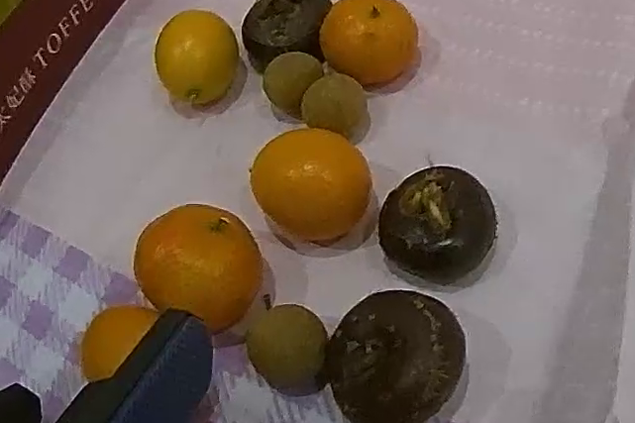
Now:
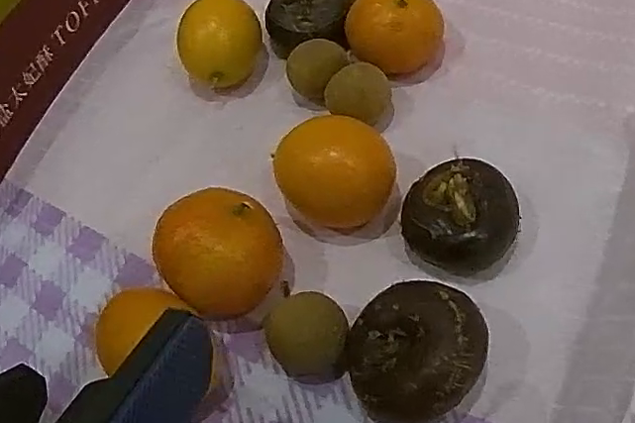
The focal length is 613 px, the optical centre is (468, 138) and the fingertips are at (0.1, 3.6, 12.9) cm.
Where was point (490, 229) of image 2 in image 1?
[466, 236]
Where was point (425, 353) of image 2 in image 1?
[402, 363]
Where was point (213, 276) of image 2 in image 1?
[194, 292]
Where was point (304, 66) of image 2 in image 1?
[280, 80]
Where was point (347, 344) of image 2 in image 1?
[327, 355]
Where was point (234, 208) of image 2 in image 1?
[212, 224]
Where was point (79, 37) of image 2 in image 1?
[61, 58]
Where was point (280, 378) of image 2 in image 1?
[264, 391]
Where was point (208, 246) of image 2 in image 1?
[187, 262]
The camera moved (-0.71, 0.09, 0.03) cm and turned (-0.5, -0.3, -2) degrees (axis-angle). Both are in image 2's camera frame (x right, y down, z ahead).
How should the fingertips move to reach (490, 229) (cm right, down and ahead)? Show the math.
Same point in image 1: (466, 236)
Lens distortion: small
Without the rotation = (466, 236) rotated by (0.5, 0.3, 2) degrees = (466, 230)
Disparity in x = 466 − 490 = -24 px
Pixels from centre = 466 − 468 = -2 px
Depth = (focal length × move right − pixels from centre × move ahead) ÷ disparity = (613 × (-0.71) − (-2) × 0.03) ÷ (-24) = (-435.23 − (-0.06)) ÷ (-24) = -435.17 ÷ (-24) = 18.1 cm
Right of the camera = (x − centre x) × depth ÷ focal length = (490 − 468) × 18.1 ÷ 613 = 0.6 cm
Down from the camera = (y − centre y) × depth ÷ focal length = (229 − 138) × 18.1 ÷ 613 = 2.7 cm
Offset = (right, down, depth) − fingertips = (0.6, 2.7, 18.1) − (0.1, 3.6, 12.9) = (0.5, -0.9, 5.2) cm
Between the fingers? no
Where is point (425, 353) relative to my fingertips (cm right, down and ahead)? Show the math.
Same point in image 1: (402, 363)
Lens distortion: small
Without the rotation = (402, 363) rotated by (0.5, 0.3, 2) degrees = (398, 354)
Disparity in x = 398 − 425 = -27 px
Pixels from centre = 398 − 468 = -70 px
Depth = (focal length × move right − pixels from centre × move ahead) ÷ disparity = (613 × (-0.71) − (-70) × 0.03) ÷ (-27) = (-435.23 − (-2.1)) ÷ (-27) = -433.13 ÷ (-27) = 16.0 cm
Right of the camera ≈ -1.2 cm
Down from the camera ≈ 5.9 cm
Offset = (right, down, depth) − fingertips = (-1.2, 5.9, 16.0) − (0.1, 3.6, 12.9) = (-1.3, 2.3, 3.1) cm
Between the fingers? no
